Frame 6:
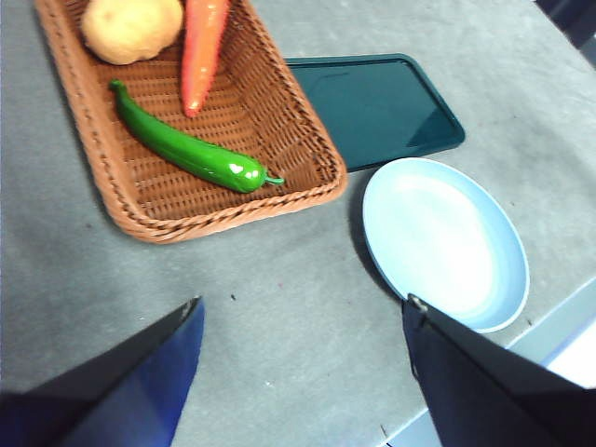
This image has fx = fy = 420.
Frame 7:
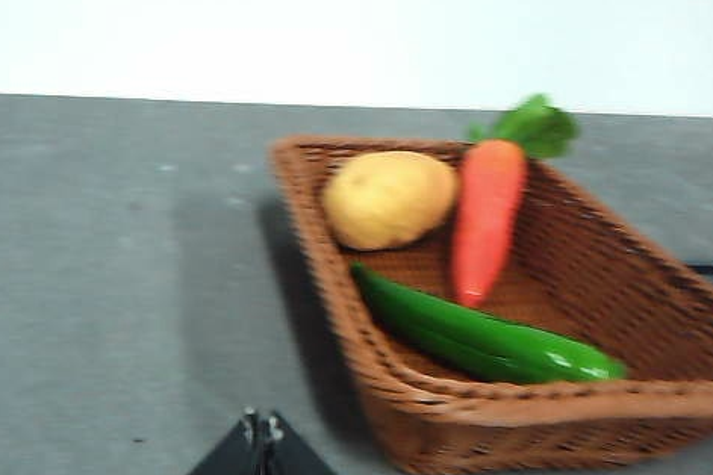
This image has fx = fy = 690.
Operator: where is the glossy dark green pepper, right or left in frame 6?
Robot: left
